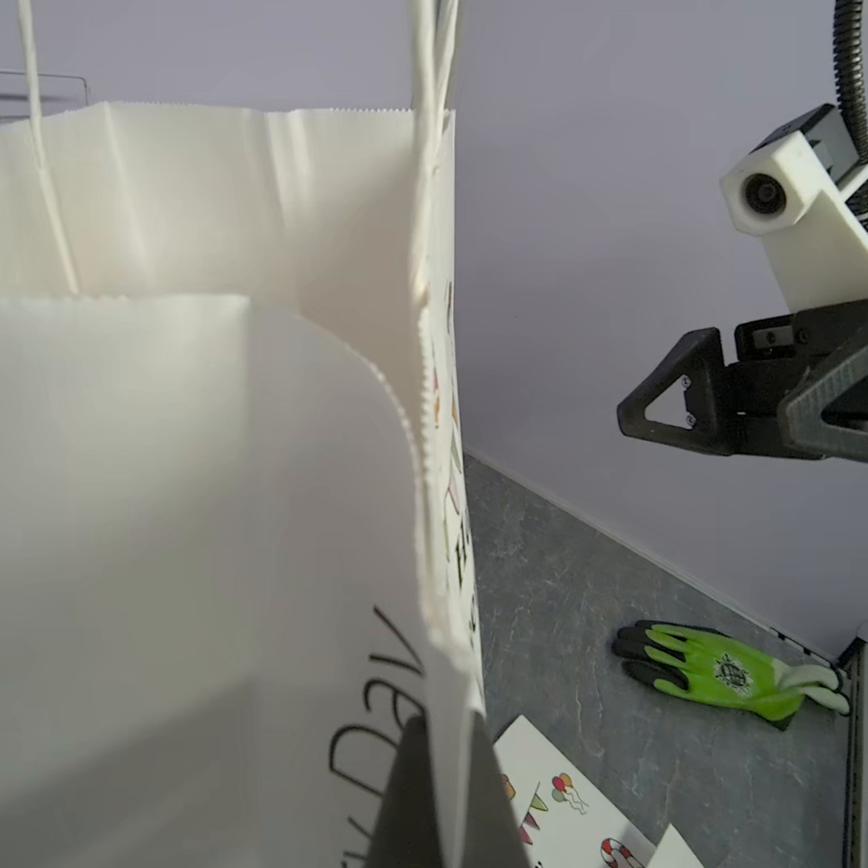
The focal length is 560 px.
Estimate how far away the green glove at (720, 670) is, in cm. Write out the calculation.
Actual size ≈ 24.3 cm
Edge pixels: (614, 639), (848, 709)
Size in pixels = √((848 − 614)² + (709 − 639)²) = 244 px
Distance = focal length × actual size / size in pixels = 560 × 24.3 / 244 = 55.8 cm
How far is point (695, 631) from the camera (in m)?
0.627
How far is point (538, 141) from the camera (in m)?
0.676
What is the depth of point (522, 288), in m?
0.745
